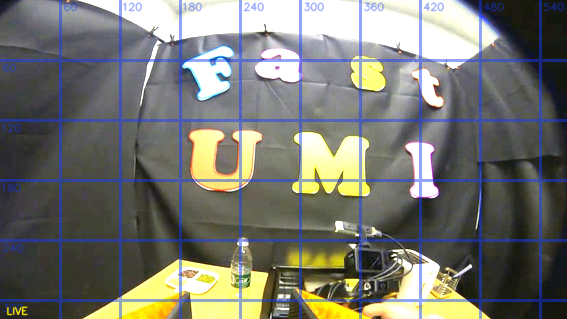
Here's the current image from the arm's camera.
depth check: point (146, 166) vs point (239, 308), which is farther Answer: point (146, 166)
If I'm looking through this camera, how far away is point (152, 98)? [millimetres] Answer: about 909 mm
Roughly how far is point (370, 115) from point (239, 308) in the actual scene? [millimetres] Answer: about 1024 mm
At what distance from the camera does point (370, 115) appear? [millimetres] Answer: about 991 mm
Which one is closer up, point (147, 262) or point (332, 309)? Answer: point (332, 309)
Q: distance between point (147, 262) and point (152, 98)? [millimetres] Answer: about 920 mm
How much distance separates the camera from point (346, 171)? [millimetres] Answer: about 921 mm
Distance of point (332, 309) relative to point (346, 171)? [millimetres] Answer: about 856 mm
